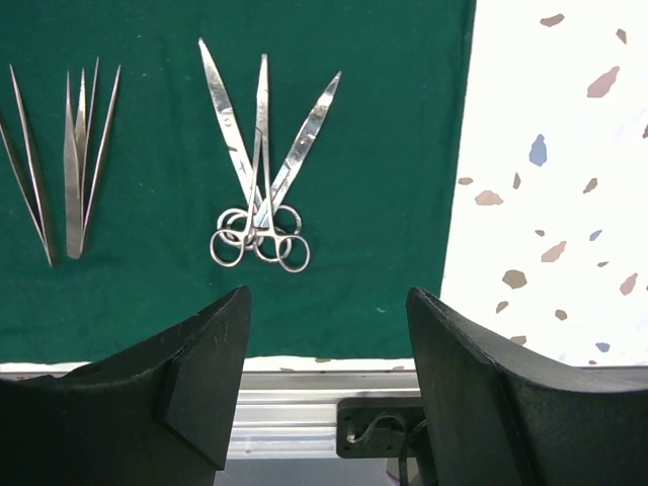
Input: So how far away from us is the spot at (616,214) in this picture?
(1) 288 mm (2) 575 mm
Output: 1
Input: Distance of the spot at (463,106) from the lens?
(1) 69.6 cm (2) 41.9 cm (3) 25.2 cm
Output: 3
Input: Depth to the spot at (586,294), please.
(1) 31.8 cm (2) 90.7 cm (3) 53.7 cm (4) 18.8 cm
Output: 1
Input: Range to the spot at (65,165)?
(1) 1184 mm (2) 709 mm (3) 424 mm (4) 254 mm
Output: 4
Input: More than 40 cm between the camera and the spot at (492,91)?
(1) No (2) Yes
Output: 1
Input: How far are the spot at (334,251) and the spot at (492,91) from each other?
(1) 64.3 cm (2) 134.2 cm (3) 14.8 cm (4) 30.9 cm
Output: 3
